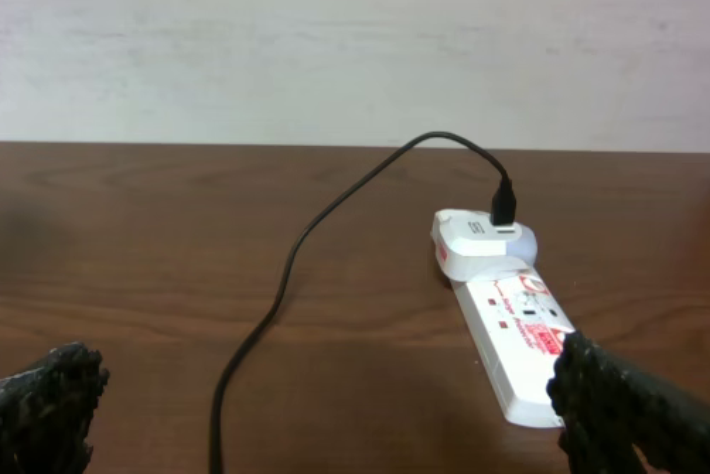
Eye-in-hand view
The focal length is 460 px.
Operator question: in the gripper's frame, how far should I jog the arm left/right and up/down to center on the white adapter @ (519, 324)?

right 12.9 cm; down 11.2 cm

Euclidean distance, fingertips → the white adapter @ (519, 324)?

around 23.9 cm

